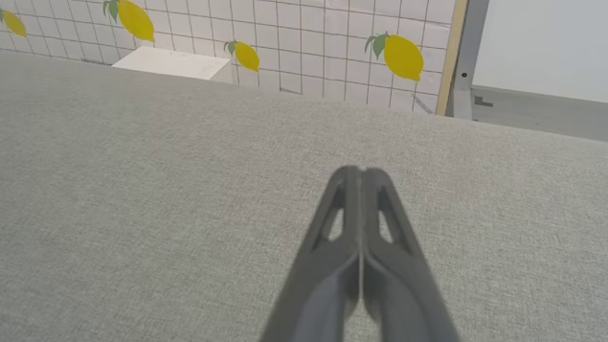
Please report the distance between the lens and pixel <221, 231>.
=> 0.304 metres
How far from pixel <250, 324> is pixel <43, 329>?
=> 0.104 metres
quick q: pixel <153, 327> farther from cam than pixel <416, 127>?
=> no
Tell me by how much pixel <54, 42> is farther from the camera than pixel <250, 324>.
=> 0.870 metres
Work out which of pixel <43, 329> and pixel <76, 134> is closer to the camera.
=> pixel <43, 329>
